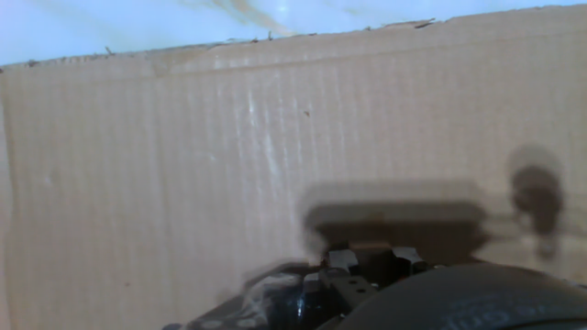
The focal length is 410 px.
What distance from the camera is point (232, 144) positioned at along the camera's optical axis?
0.224 meters

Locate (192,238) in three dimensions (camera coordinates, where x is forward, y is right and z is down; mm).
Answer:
(224, -58, 38)

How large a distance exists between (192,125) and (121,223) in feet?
0.212

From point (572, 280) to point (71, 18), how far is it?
1.006ft

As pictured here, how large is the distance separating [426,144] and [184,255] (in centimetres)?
14.3

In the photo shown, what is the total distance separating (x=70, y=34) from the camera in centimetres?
22.5

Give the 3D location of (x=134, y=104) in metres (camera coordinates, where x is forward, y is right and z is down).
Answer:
(0.223, -0.089, -0.034)

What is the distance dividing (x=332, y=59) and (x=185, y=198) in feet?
0.358

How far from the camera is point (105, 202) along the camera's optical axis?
22.3cm

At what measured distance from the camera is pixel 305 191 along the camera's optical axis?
0.737ft

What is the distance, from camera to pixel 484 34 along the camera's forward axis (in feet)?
0.739

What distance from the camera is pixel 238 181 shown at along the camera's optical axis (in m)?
0.224

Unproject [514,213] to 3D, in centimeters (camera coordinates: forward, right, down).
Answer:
(22.6, 11.6, 2.5)

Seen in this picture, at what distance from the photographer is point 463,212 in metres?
0.226

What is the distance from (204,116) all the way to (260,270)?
0.088m

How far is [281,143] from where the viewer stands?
22.4cm

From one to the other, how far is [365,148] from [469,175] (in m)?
0.058

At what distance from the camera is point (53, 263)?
0.729ft
